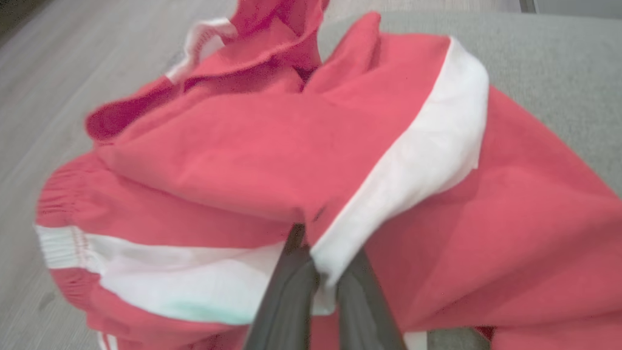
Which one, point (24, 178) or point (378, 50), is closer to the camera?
point (378, 50)

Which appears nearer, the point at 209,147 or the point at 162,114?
the point at 209,147

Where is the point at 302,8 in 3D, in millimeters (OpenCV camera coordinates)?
(-4, -83, 149)

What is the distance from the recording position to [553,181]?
0.107m

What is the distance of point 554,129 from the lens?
0.150 m

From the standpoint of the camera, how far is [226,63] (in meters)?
0.141

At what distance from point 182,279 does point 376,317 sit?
0.246ft

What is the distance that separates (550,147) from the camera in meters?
0.110

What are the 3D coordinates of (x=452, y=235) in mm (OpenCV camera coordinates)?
(50, 21, 101)

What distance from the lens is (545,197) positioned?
0.098 meters

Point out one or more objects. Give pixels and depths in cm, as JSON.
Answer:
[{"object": "red garment", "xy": [226, 161], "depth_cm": 10.4}]

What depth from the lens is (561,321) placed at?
0.094 m

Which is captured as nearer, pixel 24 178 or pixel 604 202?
pixel 604 202

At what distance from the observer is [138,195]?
123mm

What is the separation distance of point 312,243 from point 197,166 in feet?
0.170

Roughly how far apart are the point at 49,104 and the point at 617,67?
1220 mm

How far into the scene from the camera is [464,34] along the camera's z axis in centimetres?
21.1

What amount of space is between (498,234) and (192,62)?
151mm
